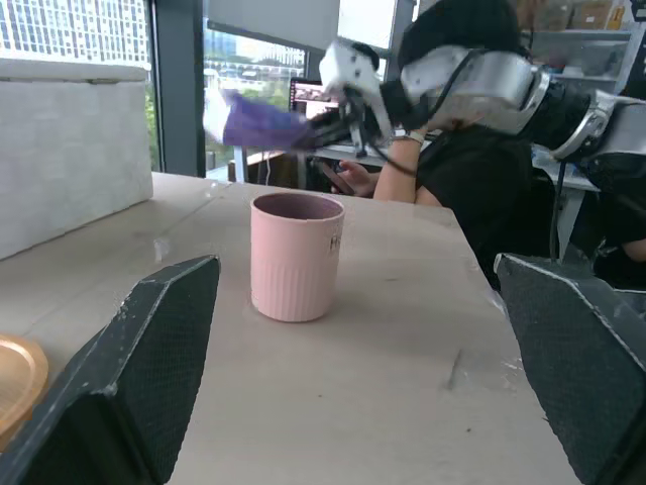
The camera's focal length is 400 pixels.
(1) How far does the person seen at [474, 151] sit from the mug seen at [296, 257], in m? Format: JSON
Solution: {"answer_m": 0.646}
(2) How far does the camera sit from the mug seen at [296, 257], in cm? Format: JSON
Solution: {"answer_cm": 31.5}
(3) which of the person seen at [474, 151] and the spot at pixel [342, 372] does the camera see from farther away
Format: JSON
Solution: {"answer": "person seen at [474, 151]"}
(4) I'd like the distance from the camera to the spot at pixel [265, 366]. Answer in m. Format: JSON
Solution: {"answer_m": 0.292}
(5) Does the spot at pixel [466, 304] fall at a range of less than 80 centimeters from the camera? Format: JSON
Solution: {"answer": true}
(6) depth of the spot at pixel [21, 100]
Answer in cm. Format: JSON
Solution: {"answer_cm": 40.9}
